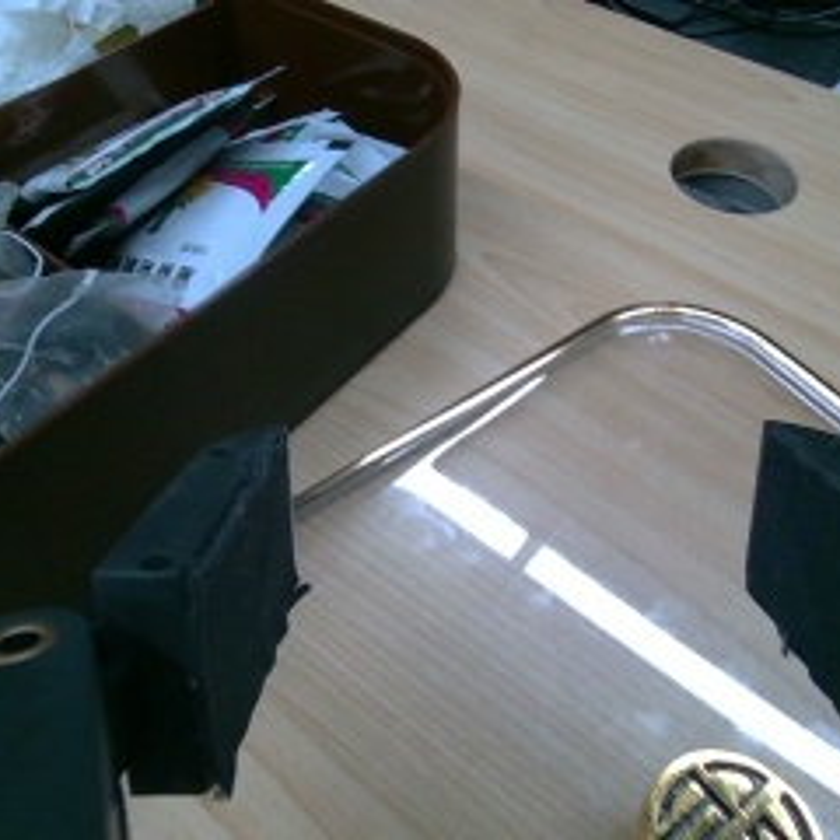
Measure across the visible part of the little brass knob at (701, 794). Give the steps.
True span ~ 2.8 cm
Endpoints: (649, 794), (796, 794)
Span in the image = 796 - 649 = 147 px
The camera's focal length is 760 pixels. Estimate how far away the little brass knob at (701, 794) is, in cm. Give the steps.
Distance from the camera = focal length * true span / span in the image = 760 * 2.8 / 147 = 14.5 cm
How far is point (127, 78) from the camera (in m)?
0.26
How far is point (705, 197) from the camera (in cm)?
29.8
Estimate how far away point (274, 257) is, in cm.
18.0
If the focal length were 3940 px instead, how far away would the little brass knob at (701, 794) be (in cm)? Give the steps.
Distance from the camera = focal length * true span / span in the image = 3940 * 2.8 / 147 = 75.0 cm
